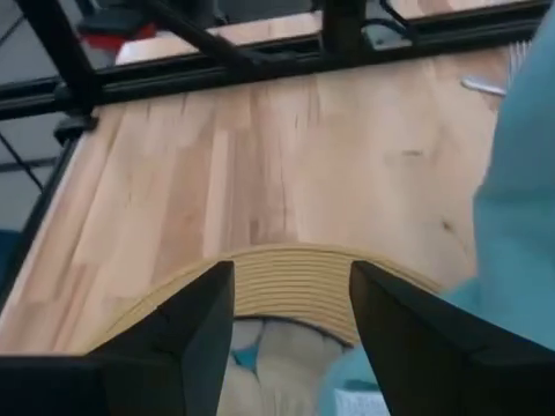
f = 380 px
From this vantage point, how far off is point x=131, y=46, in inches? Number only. 24.7
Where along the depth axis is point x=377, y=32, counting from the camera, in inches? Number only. 19.8
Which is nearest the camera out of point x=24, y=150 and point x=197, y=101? point x=197, y=101
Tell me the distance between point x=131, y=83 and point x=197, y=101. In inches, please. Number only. 4.3
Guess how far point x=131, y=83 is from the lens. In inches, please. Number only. 20.6
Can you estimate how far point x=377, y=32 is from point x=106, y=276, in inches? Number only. 17.5
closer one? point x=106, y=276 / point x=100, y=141 point x=106, y=276
